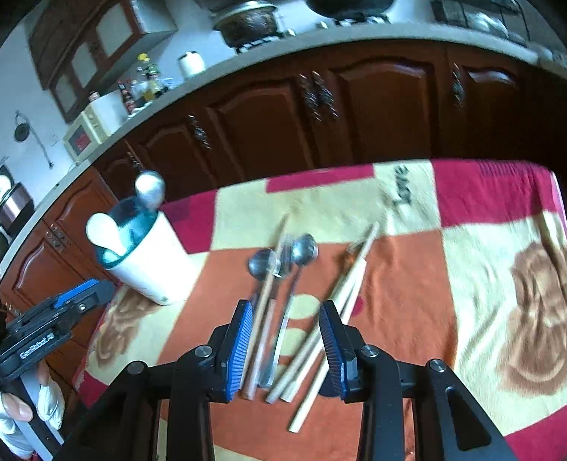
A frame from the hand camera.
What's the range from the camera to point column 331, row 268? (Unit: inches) roughly 10.6 in
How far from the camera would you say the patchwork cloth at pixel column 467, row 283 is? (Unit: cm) roughly 19.1 cm
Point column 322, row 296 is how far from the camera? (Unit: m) roughly 0.248 m
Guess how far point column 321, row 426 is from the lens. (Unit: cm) roughly 14.5 cm
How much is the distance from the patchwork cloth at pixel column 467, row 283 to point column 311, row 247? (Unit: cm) roughly 19.9 cm
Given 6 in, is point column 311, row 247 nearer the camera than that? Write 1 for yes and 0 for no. 0
